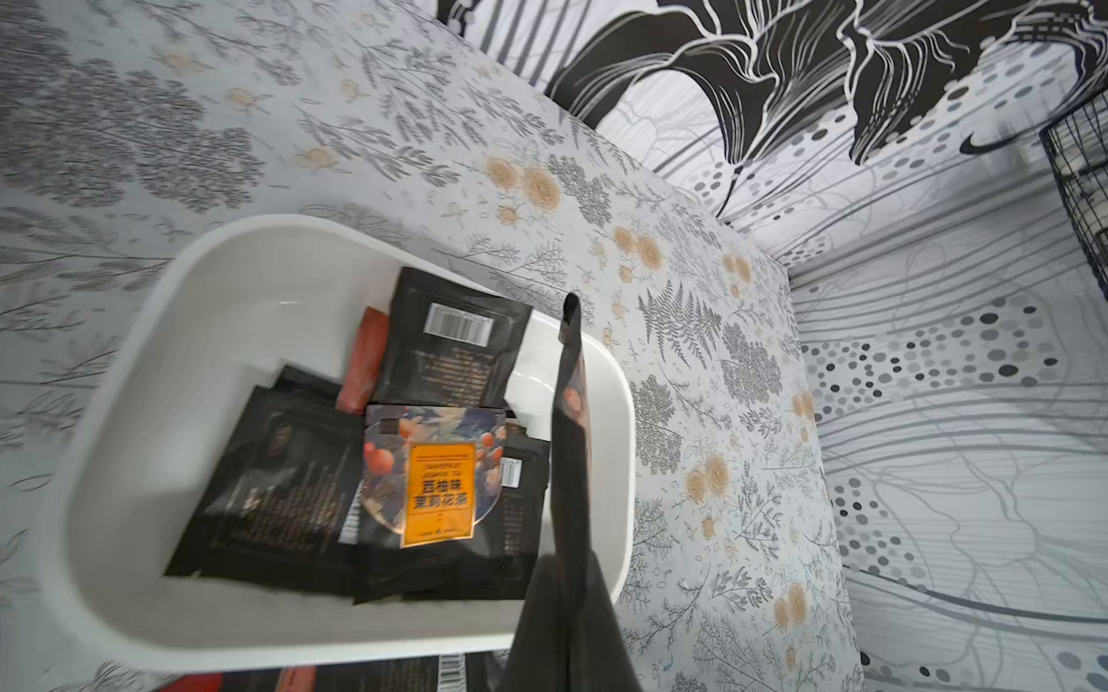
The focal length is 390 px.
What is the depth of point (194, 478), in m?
0.175
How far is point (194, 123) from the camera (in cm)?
21.3
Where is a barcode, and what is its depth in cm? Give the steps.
Position in the image: (459, 325)
Edges: (427, 317), (490, 333)
Size in pixels = √((490 − 427)² + (333 − 317)²) = 65 px
Physical size ≈ 3.5 cm
Depth = focal length × physical size ÷ size in pixels = 390 × 3.5 ÷ 65 = 21.0 cm
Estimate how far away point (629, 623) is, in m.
0.302
